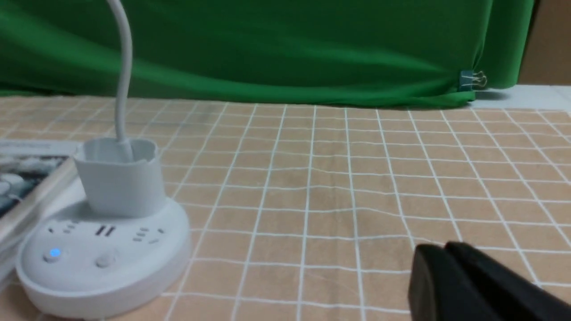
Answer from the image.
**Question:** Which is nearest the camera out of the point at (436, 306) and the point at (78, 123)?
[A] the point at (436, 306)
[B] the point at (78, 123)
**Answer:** A

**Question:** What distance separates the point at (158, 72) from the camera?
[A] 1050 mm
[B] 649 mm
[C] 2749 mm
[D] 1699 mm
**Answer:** B

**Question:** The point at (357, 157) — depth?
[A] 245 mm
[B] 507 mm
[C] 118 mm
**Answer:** B

